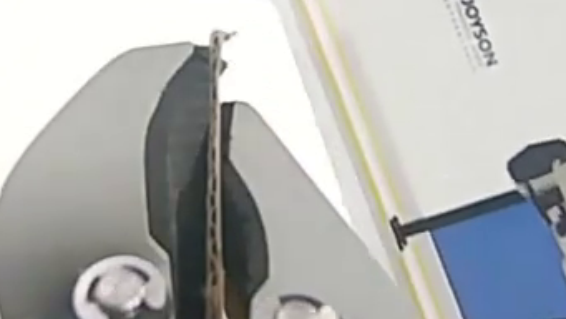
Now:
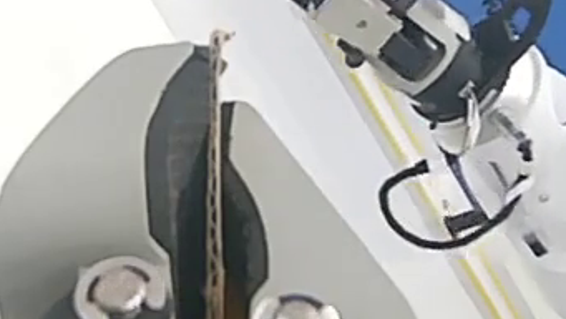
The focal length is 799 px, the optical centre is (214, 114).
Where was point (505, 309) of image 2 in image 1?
out of view
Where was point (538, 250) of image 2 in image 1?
out of view
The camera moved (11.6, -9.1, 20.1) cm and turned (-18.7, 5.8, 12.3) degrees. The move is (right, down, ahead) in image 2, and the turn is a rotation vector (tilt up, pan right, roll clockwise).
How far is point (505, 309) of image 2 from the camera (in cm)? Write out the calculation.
Match in image 1: out of view, so can't triangulate
Depth ≈ 378.1 cm
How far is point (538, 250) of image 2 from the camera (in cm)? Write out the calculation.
Match in image 1: out of view, so can't triangulate
Depth ≈ 49.8 cm
